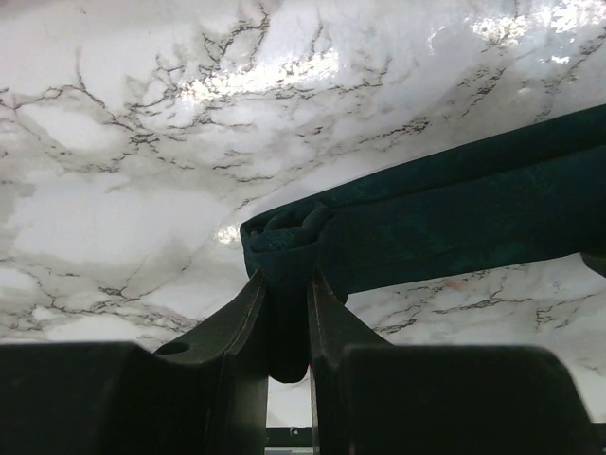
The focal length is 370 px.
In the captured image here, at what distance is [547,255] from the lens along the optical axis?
0.17 meters

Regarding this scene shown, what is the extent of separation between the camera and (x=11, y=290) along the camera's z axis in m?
0.22

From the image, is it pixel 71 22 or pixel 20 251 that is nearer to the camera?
pixel 71 22

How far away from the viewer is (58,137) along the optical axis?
0.19m

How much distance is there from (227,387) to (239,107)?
13.9cm

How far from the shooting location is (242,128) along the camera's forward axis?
0.17 metres

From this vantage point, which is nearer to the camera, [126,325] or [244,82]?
[244,82]

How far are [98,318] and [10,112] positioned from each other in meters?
0.12

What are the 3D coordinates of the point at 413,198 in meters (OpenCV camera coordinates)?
(0.048, -0.015, 0.167)

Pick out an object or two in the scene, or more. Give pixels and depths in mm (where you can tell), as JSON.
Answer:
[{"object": "marble table", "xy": [142, 142], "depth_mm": 183}, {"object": "tie", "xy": [454, 213]}]

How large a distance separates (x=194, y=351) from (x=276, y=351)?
0.195 ft

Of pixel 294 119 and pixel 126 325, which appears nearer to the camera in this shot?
pixel 294 119

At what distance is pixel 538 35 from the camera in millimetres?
148

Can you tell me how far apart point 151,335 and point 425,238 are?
0.545 ft

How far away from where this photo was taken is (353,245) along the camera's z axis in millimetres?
176

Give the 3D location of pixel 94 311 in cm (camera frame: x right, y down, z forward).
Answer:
(-12.6, 4.7, 22.0)

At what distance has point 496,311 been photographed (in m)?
0.19

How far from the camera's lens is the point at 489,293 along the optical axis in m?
0.19
